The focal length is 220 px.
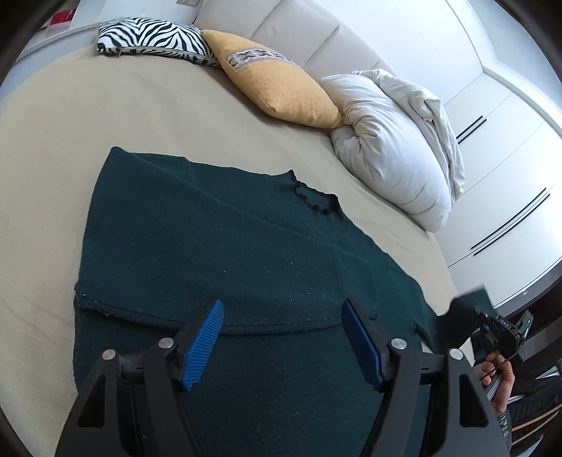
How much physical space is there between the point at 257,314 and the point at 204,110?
31.3cm

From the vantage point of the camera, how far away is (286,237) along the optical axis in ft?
0.778

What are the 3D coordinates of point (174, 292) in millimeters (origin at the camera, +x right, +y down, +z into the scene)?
(-74, 35, 133)

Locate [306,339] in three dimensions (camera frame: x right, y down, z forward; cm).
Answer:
(2.3, 8.9, 18.2)

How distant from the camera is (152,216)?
0.486 ft

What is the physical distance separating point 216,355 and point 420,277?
0.570m

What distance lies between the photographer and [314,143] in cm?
49.3

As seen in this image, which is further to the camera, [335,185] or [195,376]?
[335,185]

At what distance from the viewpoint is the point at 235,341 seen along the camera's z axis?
0.469 feet

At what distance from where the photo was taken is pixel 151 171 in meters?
0.164

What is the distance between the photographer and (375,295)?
0.296 metres

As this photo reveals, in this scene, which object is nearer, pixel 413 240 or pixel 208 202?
pixel 208 202

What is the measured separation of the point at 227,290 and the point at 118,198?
118 mm

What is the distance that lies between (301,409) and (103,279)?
179 mm

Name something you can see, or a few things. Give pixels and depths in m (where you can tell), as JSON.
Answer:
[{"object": "bundled white duvet", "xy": [397, 148], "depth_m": 0.450}, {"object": "sleeve cuff", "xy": [469, 306]}, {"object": "dark green knit sweater", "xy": [225, 253], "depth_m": 0.178}, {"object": "zebra-print pillow", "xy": [155, 39]}, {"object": "yellow pillow", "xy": [278, 88], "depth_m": 0.360}]

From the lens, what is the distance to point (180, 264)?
14.6 cm

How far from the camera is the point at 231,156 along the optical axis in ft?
0.852

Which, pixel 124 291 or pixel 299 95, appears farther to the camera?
pixel 299 95
